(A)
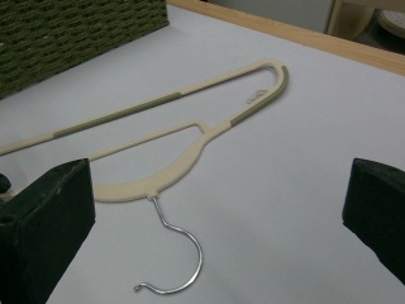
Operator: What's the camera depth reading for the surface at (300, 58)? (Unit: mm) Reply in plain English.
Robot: Depth: 369 mm.
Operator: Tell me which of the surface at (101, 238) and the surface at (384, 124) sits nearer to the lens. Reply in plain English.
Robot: It's the surface at (101, 238).
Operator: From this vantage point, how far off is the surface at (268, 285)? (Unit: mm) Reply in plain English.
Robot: That's 179 mm.
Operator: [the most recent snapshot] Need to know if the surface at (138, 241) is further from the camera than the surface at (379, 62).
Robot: no
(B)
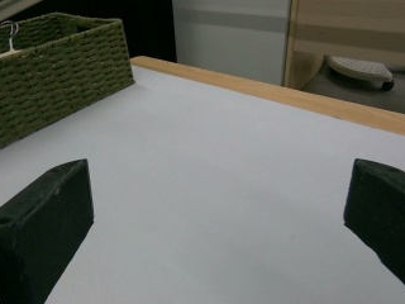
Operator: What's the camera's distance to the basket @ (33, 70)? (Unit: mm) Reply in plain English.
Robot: I'd say 402 mm.
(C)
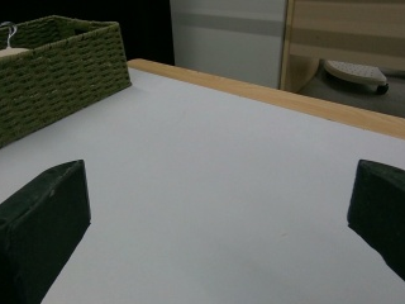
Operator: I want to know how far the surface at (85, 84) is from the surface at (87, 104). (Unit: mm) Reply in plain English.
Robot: Somewhere around 38 mm.
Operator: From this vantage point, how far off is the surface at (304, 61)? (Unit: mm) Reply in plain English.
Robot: It's about 1671 mm away.
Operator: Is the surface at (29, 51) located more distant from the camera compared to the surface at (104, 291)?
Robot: yes
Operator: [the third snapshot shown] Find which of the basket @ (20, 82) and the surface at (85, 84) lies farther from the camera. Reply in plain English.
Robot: The surface at (85, 84), it's more distant.
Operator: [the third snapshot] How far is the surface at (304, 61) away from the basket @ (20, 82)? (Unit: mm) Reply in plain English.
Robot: Close to 1609 mm.
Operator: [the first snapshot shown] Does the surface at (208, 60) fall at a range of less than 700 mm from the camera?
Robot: yes
